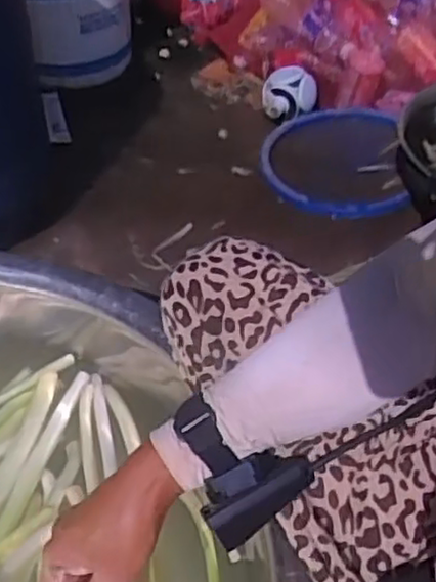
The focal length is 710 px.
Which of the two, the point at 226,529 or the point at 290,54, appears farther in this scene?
the point at 290,54

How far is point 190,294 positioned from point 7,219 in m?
0.663

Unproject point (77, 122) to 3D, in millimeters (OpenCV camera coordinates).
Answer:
(-268, -314, 1375)

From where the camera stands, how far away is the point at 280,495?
45.0 centimetres

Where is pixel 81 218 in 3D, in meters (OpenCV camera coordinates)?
(-0.228, -0.118, 1.196)

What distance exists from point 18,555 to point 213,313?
0.284 metres

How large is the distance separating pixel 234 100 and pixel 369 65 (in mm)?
280

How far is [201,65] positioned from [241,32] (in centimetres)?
11.1

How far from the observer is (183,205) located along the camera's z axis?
122.9cm

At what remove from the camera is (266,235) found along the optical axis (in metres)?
1.177

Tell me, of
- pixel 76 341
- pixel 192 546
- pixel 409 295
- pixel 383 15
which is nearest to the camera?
pixel 409 295

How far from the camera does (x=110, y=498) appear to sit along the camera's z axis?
1.509ft

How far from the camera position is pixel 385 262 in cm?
44.8

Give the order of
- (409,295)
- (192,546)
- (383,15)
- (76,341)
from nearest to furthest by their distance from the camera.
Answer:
(409,295), (192,546), (76,341), (383,15)

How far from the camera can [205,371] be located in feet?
1.765

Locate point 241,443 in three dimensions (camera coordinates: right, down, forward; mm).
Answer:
(14, 99, 453)

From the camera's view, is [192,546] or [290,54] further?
[290,54]

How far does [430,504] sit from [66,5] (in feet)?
3.988

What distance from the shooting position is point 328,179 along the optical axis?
1.290 metres

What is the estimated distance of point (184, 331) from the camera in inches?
21.43

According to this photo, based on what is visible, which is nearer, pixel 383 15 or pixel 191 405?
pixel 191 405

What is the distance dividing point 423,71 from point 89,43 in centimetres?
64.0

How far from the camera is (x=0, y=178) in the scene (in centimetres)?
104.7
